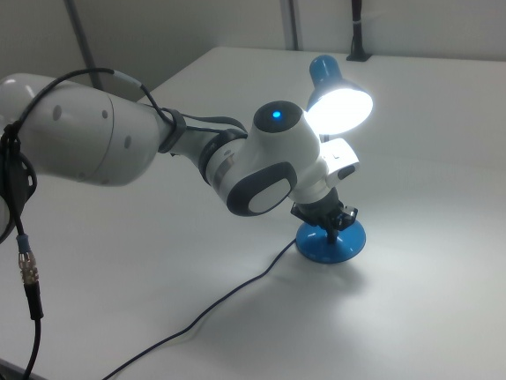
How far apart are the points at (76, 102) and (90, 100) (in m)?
0.018
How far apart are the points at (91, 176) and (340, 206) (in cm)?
46.8
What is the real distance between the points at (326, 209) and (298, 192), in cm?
8.3
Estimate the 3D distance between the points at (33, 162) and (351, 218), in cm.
55.1
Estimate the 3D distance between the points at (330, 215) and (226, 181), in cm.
25.5
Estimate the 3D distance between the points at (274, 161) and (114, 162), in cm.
24.5
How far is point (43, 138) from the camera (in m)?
0.547
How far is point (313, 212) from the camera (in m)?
0.908
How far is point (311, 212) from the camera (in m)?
0.912
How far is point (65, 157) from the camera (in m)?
0.569
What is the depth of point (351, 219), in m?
0.940
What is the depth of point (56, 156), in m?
0.564
